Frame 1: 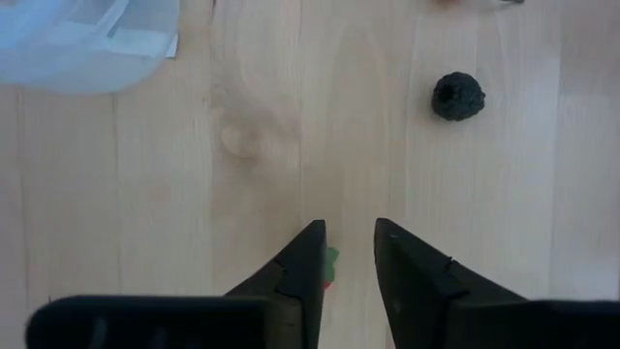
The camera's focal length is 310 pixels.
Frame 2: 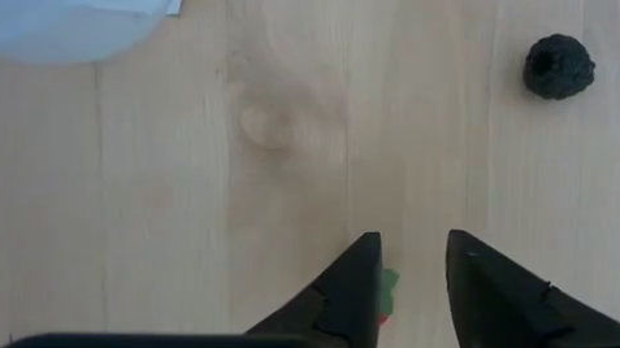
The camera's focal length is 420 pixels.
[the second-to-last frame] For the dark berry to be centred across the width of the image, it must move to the left.
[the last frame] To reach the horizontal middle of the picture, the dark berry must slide left.
